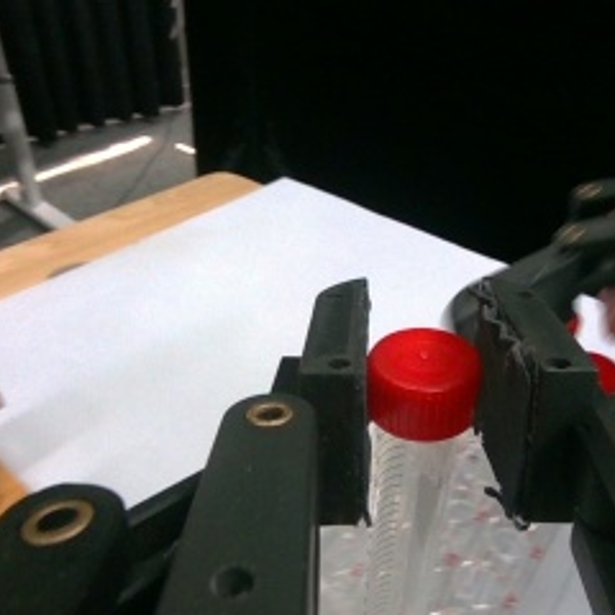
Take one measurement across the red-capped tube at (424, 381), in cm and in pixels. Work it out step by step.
True span ≈ 1.8 cm
Edge pixels: (424, 329), (424, 442)
Apparent span = 442 − 329 = 113 px
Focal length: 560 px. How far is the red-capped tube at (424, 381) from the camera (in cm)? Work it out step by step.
Depth = focal length × true span ÷ apparent span = 560 × 1.8 ÷ 113 = 8.9 cm
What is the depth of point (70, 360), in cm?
36.3
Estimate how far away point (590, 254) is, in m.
0.161
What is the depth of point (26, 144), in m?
1.570
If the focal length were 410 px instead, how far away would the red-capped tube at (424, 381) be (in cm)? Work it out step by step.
Depth = focal length × true span ÷ apparent span = 410 × 1.8 ÷ 113 = 6.5 cm
